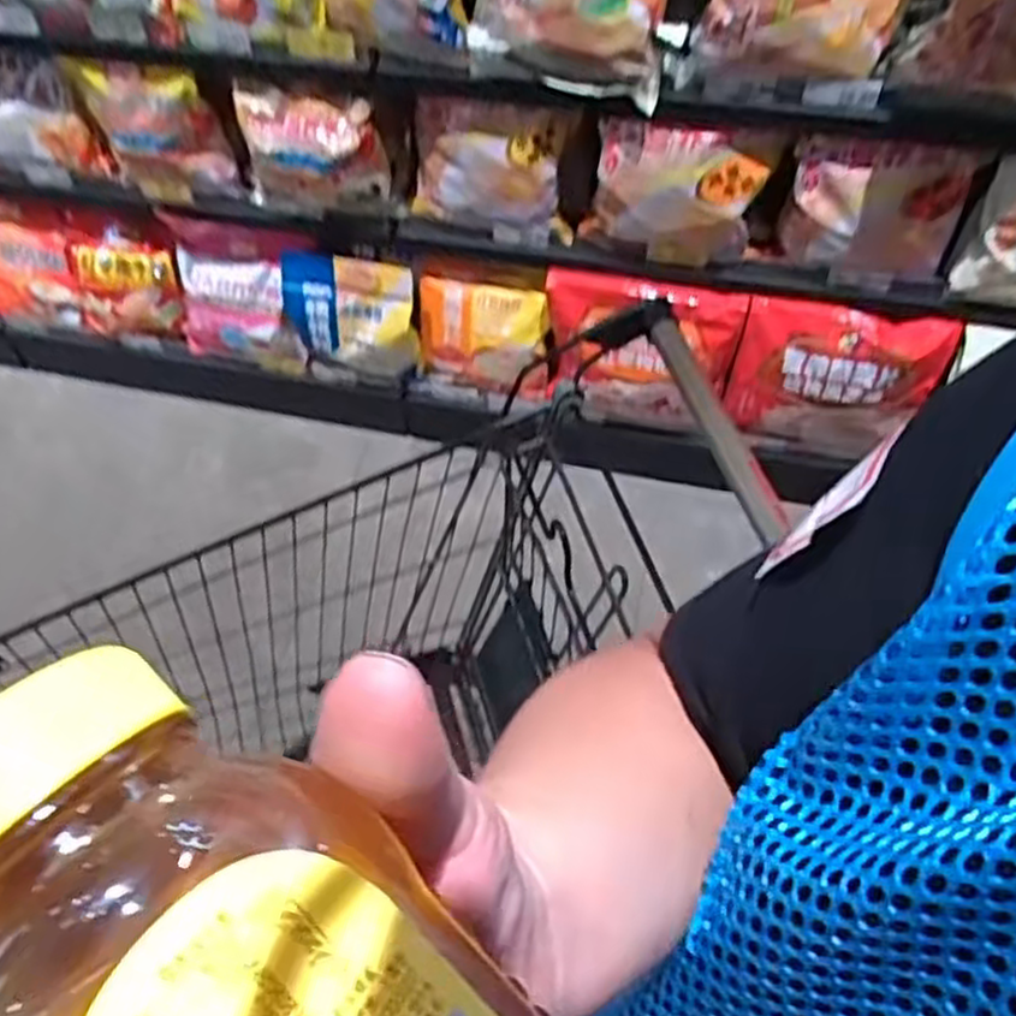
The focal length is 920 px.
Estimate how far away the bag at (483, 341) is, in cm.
158.0
